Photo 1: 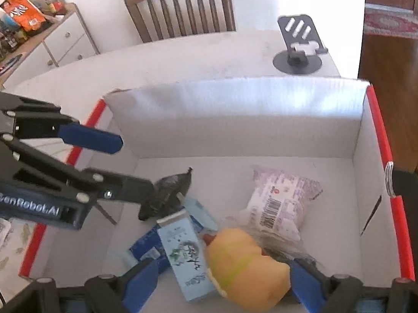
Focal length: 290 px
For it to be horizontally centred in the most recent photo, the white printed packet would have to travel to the left.
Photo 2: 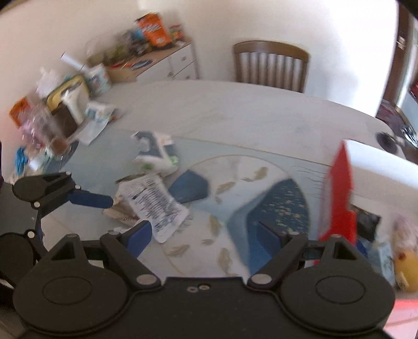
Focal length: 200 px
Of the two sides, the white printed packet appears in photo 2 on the left.
